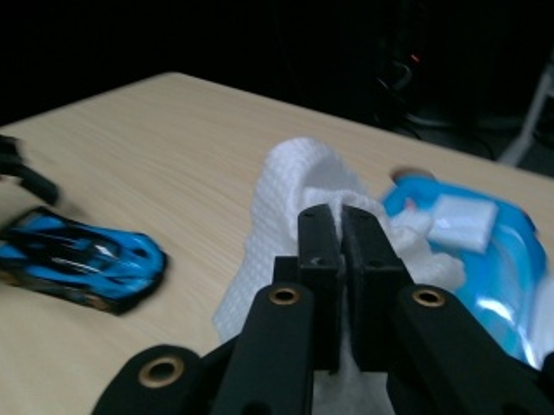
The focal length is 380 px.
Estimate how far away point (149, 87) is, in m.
0.68
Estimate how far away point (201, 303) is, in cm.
29.0
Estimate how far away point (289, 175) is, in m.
0.11
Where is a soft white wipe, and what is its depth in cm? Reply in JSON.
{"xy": [307, 178], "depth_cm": 11.4}
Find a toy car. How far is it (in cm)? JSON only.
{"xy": [92, 265], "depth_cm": 29.3}
